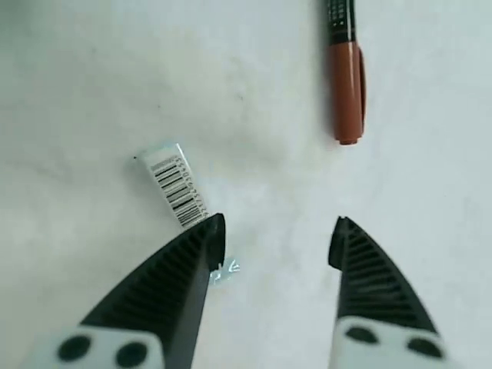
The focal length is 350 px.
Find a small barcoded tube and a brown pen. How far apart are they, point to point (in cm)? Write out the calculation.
Small barcoded tube: pixel (177, 193), depth: about 15.7 cm
Brown pen: pixel (346, 92), depth: about 16.4 cm
Difference across the image: about 9.1 cm
Depth difference = 16.4 - 15.7 = 0.7 cm
Total distance = sqrt(difference across the image^2 + depth difference^2) = sqrt(9.1^2 + 0.7^2) = 9.1 cm
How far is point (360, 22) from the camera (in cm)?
16.7
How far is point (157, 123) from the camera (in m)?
0.15
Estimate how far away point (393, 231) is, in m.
0.19
